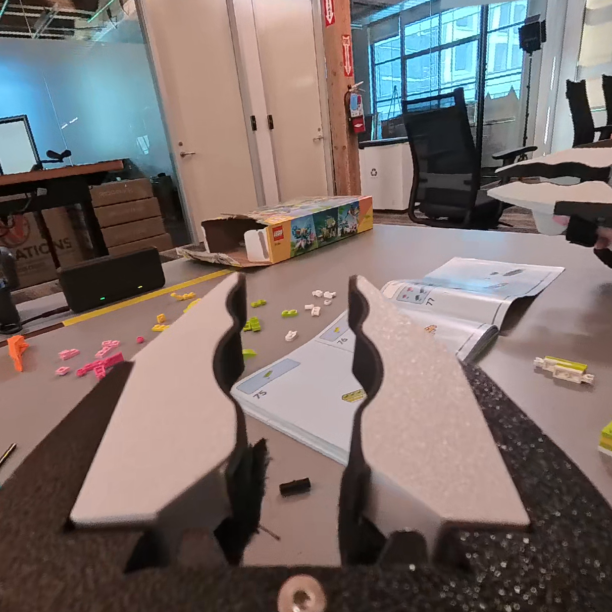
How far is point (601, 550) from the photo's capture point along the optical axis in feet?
0.192

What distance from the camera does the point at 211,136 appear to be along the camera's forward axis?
432.2 centimetres

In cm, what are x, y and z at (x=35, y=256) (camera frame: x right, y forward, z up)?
(-234.1, 348.3, 41.7)

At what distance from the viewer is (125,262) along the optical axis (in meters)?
0.544

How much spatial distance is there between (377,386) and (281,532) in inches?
5.16

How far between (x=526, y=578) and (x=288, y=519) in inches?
6.13

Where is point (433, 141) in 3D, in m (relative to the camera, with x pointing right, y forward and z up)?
(0.660, 2.158, 0.847)

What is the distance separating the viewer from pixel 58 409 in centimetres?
30.8

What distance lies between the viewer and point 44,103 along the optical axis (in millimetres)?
3332

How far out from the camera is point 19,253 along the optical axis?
3404 mm

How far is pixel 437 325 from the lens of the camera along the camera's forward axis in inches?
13.40

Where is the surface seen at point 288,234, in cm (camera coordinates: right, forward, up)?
(-2.8, 63.8, 11.0)

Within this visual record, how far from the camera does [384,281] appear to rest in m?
0.501

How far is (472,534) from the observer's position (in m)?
0.060
